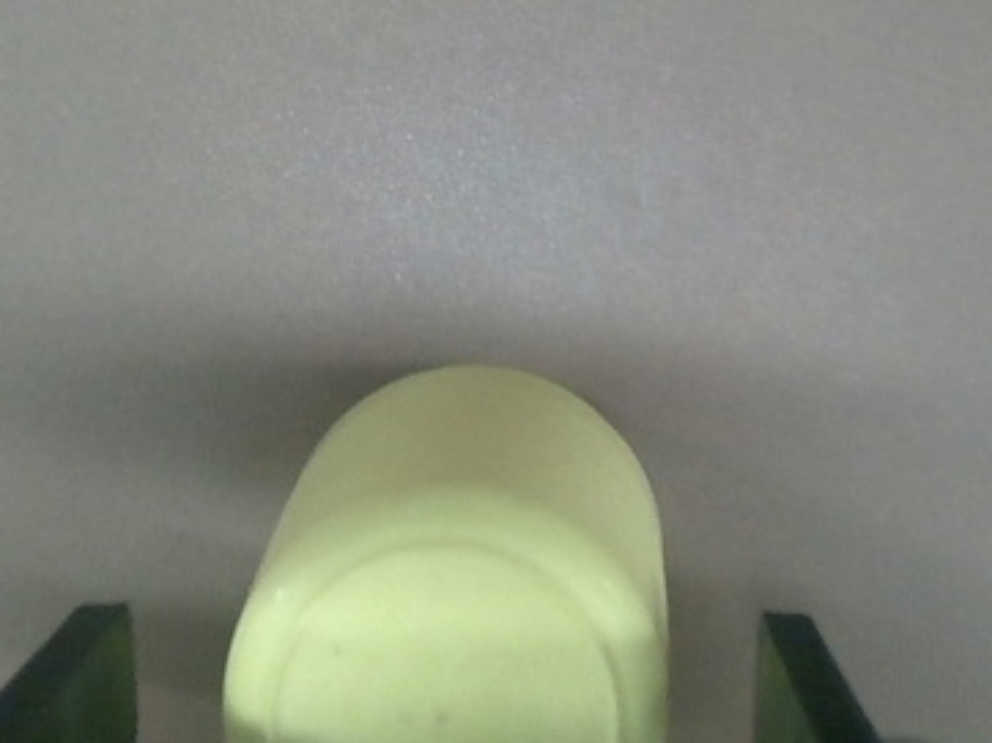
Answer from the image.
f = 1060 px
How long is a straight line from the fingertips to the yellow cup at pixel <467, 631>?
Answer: Right now, the yellow cup at pixel <467, 631> is 0.040 m from the gripper tips.
